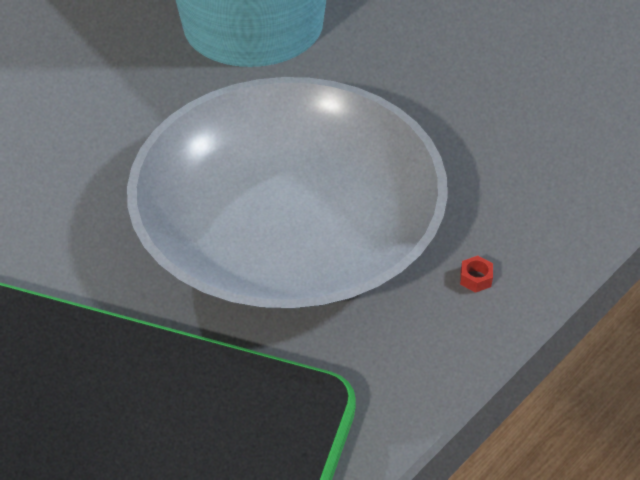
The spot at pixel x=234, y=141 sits 0.366 m from the camera.
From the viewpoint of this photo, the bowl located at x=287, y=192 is 0.355 m away.
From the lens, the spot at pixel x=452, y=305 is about 0.329 m away.
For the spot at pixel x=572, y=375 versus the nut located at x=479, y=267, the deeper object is the spot at pixel x=572, y=375.
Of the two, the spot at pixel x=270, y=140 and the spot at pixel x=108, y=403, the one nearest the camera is the spot at pixel x=108, y=403.
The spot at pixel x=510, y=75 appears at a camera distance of 0.400 m.
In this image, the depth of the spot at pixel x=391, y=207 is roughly 0.348 m.
